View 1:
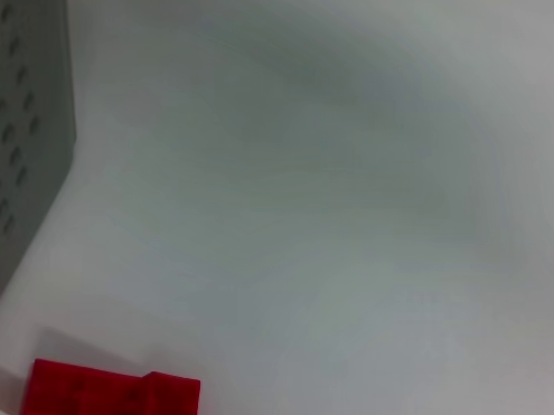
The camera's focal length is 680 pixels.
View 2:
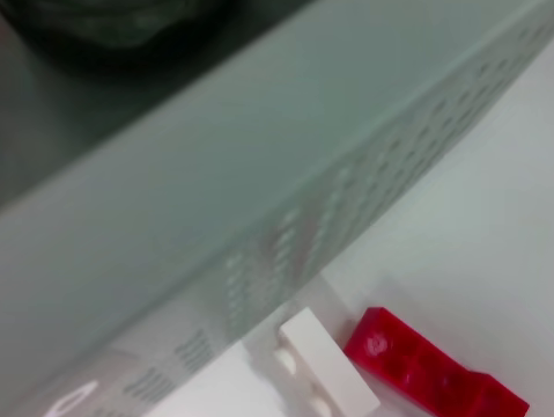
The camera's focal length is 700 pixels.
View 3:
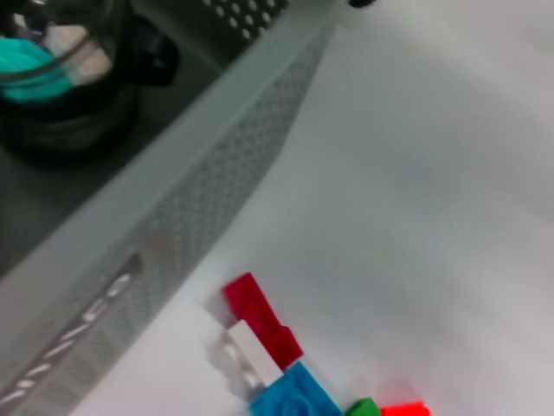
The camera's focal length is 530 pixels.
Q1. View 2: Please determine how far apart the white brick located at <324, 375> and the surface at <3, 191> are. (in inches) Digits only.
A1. 4.1

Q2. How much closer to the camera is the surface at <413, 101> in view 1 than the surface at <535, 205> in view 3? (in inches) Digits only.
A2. 2.0

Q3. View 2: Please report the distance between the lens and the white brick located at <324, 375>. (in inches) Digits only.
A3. 7.1

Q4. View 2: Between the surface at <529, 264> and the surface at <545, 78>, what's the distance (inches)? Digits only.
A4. 2.4

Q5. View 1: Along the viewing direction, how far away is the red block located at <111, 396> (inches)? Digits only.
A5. 7.6

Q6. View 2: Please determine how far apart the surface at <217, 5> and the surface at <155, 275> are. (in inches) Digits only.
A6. 6.4

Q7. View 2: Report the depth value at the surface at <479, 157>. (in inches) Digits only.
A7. 8.4

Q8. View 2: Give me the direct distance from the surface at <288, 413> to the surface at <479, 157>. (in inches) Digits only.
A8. 3.7

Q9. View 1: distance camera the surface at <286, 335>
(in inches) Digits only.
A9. 8.6

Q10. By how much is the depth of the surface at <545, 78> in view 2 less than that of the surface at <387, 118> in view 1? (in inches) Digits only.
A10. 1.6

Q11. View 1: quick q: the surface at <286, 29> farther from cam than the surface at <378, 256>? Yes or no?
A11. Yes

